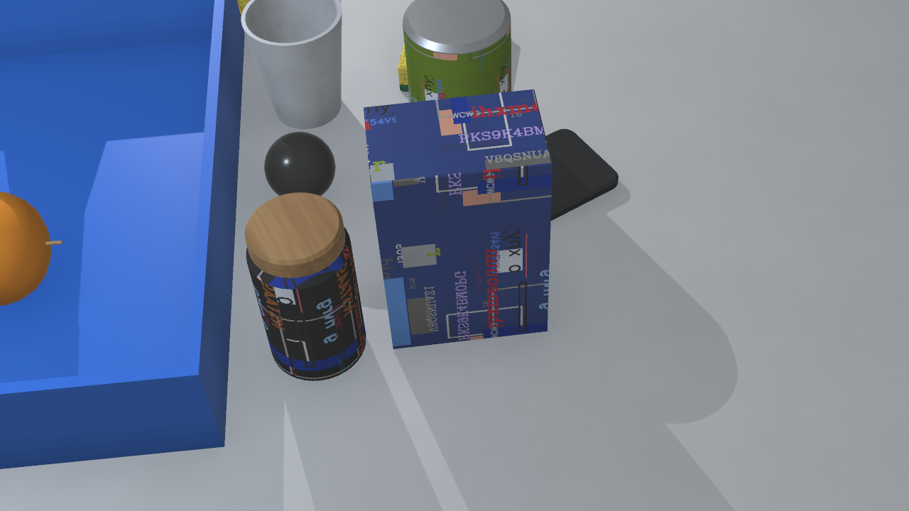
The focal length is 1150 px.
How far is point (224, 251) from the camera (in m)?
0.754
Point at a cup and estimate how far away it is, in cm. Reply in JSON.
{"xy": [300, 64], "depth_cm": 81.7}
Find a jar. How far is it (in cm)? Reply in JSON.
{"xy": [306, 285], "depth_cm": 64.5}
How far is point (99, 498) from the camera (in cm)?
67.1
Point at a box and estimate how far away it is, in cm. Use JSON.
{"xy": [461, 216], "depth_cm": 64.7}
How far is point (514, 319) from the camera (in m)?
0.724
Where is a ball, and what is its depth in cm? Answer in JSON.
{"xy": [300, 165], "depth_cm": 78.6}
